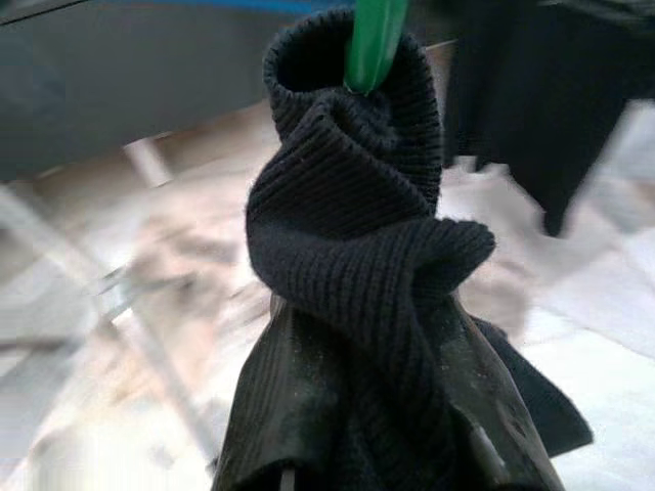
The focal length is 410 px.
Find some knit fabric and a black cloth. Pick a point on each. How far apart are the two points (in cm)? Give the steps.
Knit fabric: at (358, 214), depth: about 7.1 cm
Black cloth: at (355, 378), depth: about 5.9 cm
Gap in the image plane: about 2.4 cm
Depth gap = 7.1 - 5.9 = 1.2 cm
Distance = sqrt(gap in the image plane^2 + depth gap^2) = sqrt(2.4^2 + 1.2^2) = 2.7 cm
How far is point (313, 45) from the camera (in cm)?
7.3
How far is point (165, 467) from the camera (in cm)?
73.7
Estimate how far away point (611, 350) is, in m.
0.776
